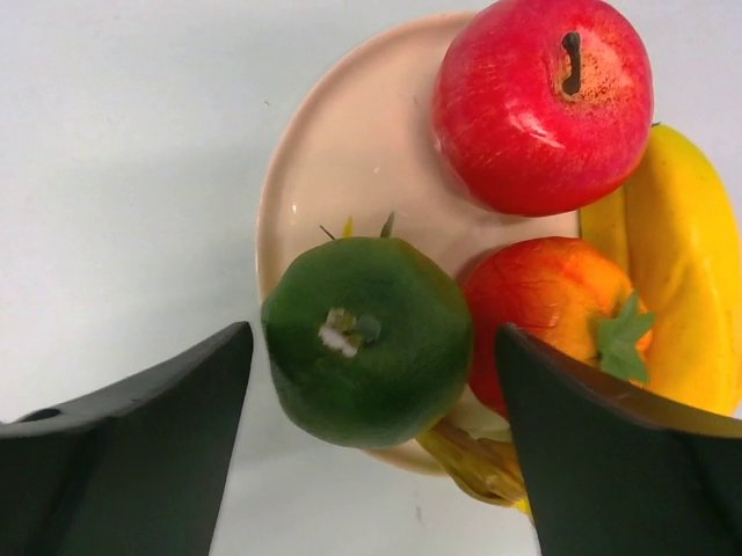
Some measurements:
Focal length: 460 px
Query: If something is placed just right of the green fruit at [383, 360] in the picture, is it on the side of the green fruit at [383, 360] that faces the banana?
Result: yes
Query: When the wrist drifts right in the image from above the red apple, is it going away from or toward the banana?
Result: toward
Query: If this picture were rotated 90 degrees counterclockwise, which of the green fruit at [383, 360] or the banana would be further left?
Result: the banana
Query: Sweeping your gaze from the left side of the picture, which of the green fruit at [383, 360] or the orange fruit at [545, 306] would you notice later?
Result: the orange fruit
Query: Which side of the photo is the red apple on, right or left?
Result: right
